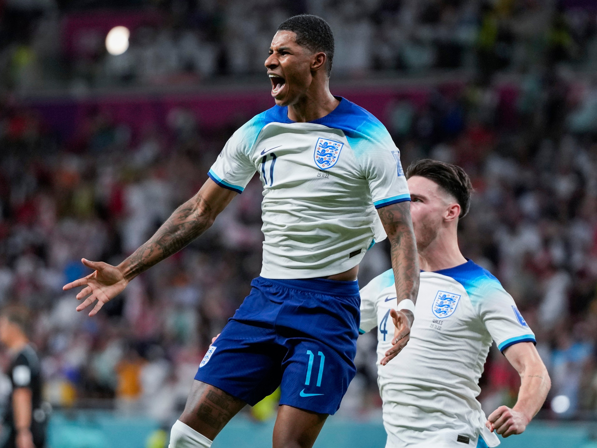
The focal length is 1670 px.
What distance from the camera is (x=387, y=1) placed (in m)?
29.9

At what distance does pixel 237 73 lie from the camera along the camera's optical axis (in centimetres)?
3167

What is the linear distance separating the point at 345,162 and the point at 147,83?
26.0 meters

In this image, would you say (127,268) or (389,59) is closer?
(127,268)

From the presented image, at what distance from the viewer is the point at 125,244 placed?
27.7 m

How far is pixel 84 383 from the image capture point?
77.0 ft

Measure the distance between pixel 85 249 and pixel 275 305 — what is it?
21019 millimetres

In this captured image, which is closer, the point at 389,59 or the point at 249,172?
the point at 249,172

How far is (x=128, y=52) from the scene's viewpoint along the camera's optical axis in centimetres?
3375

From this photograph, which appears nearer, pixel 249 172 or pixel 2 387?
pixel 249 172

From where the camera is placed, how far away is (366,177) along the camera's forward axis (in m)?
7.35

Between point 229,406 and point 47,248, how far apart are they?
862 inches

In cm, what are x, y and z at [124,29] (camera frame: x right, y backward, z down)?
(-356, -3406, -398)

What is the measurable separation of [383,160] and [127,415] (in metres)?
12.5

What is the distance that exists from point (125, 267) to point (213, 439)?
1.08 m

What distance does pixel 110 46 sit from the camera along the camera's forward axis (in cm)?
3394

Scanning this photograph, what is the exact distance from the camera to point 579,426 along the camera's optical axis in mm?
15172

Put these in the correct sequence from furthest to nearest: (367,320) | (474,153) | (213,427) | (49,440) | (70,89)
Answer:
(70,89)
(474,153)
(49,440)
(367,320)
(213,427)

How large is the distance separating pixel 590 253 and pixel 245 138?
13.7 metres

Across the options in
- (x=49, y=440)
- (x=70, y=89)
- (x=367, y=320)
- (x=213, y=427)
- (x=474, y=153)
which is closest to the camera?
(x=213, y=427)

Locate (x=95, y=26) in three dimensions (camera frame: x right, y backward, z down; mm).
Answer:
(-4385, -36062, -4270)

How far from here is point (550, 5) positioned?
27360 millimetres

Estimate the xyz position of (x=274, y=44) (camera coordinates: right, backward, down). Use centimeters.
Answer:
(-11, -748, -81)
